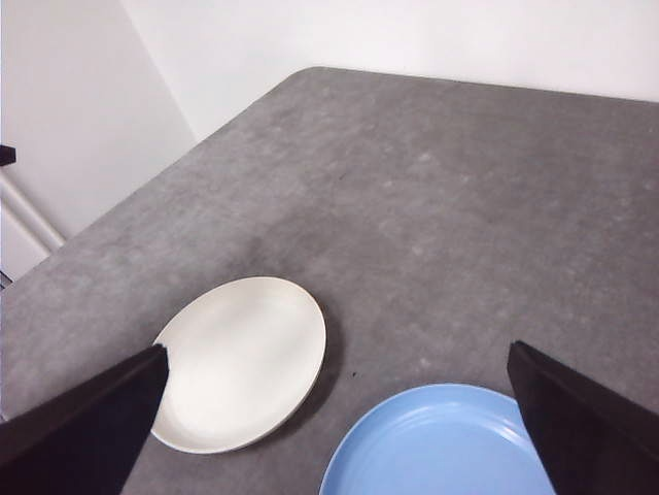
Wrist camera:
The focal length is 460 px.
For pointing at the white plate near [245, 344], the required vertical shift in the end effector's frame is down.
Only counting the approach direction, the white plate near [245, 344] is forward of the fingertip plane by 0.324 metres.
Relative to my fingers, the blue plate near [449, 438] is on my right.
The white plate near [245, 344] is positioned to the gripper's left.
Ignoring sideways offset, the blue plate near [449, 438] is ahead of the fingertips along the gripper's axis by 0.190 metres.
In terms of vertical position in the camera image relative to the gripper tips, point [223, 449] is further down.
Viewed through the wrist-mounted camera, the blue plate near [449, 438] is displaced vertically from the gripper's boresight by 0.209 metres down.
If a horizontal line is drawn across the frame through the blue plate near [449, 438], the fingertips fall above it.
